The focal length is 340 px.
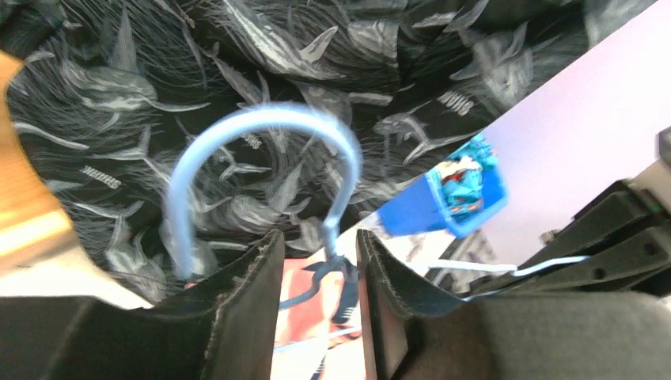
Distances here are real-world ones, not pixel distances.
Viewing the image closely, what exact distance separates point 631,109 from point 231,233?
0.695 meters

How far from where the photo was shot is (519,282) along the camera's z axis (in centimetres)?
25.7

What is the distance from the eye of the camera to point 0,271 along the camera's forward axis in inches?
9.11

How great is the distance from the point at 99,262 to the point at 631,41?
79.8 cm

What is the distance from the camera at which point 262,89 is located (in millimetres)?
276

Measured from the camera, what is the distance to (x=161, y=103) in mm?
299

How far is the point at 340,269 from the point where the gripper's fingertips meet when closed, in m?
0.152

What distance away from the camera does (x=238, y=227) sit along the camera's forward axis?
28.5 cm

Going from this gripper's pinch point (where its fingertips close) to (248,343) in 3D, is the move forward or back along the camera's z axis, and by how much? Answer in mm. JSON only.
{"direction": "back", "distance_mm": 68}

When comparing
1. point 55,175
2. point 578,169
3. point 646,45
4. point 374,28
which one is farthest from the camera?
point 578,169

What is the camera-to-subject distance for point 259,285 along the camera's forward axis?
0.093 m

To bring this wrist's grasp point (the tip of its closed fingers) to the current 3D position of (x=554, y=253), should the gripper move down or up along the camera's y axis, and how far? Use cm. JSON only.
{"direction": "down", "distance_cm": 2.5}

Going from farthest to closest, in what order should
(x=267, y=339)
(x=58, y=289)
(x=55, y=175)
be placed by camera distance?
(x=58, y=289)
(x=55, y=175)
(x=267, y=339)

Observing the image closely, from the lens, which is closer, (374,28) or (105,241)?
(374,28)

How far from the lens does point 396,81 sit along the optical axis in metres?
0.235

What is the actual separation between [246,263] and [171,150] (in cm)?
22.7

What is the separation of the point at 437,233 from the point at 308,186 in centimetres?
49.0

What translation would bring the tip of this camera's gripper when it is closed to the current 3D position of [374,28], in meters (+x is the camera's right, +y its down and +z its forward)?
(0.027, -0.112, 0.043)

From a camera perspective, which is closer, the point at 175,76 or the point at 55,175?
the point at 55,175

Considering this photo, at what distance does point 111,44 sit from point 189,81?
0.063 m

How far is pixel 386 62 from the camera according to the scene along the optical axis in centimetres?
20.7

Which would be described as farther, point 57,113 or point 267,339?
point 57,113

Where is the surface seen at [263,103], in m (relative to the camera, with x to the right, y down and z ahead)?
(-0.062, -0.075, 0.281)

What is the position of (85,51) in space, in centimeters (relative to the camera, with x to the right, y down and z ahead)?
(-20.0, -11.2, 26.7)

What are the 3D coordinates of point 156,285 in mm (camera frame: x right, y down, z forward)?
(-156, 78, 289)

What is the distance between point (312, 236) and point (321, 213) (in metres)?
0.034

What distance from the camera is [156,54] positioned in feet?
0.950
